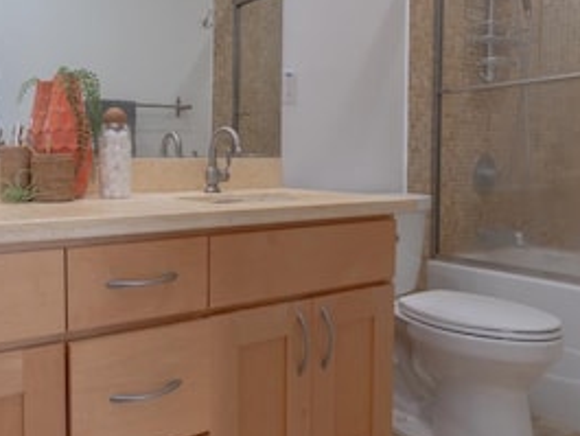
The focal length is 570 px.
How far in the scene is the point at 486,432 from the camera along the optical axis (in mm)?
1809

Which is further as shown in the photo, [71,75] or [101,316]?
[71,75]

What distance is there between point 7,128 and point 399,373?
160 cm

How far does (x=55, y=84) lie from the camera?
133cm

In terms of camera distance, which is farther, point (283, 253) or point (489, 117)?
point (489, 117)

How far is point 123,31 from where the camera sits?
1535mm

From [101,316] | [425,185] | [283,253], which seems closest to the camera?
[101,316]

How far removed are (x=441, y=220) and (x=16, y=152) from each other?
1.82m

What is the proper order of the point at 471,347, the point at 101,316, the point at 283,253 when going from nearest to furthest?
the point at 101,316 < the point at 283,253 < the point at 471,347

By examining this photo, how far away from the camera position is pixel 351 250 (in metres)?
1.45

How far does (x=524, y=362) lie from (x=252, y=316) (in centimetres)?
86

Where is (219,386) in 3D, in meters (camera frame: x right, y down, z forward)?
(-0.16, 0.36, 1.21)

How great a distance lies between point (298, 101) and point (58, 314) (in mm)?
1247

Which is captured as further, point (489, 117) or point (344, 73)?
point (489, 117)

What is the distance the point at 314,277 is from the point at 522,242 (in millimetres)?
1492

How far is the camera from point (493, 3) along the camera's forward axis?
2.53 m

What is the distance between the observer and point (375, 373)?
1.54m

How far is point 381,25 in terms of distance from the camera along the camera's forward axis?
2223mm

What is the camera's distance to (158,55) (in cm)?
162

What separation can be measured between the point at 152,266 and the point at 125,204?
281 mm

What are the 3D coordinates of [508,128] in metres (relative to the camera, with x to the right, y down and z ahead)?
(0.89, -0.39, 2.58)

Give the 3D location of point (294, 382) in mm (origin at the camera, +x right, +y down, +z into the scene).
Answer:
(-4, 378, 1347)

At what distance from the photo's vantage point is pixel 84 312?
3.20 feet
